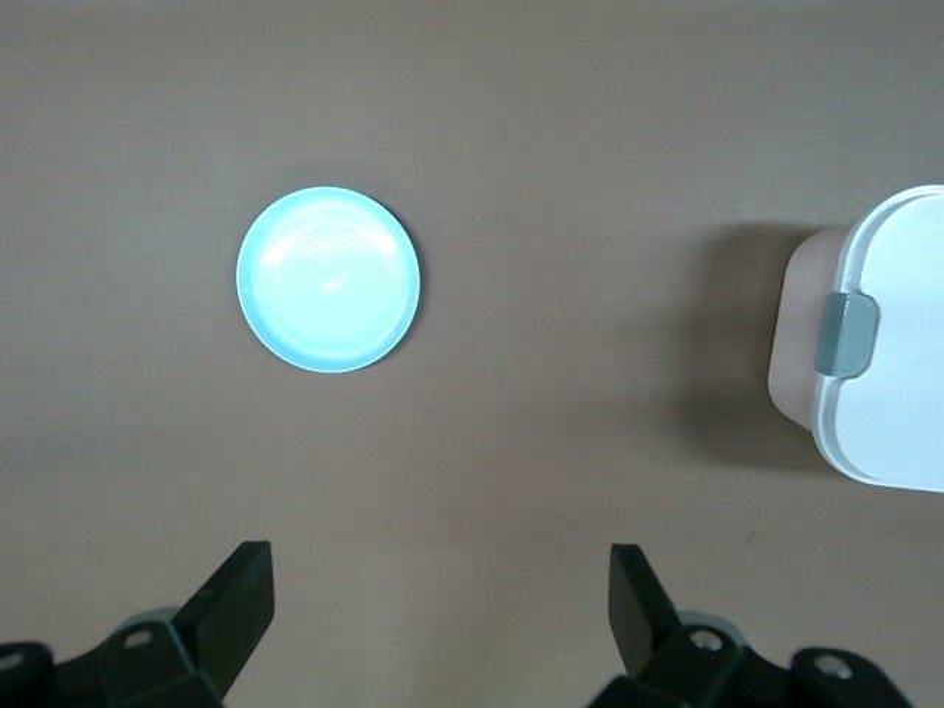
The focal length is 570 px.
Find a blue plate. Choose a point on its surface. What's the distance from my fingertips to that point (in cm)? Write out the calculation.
Where the fingertips would meet: pixel (440, 576), depth: about 16.4 cm
Blue plate: pixel (329, 266), depth: about 58.5 cm
Ahead = object depth - fingertip depth = 58.5 - 16.4 = 42.1 cm
Right of the fingertips: about -14.0 cm
Down from the fingertips: about -15.8 cm
Distance = sqrt(ahead^2 + right^2 + down^2) = sqrt(42.1^2 + (-14.0)^2 + (-15.8)^2) = 47.1 cm
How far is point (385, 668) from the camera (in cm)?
66.0
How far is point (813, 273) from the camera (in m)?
0.503
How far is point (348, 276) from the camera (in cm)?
58.6
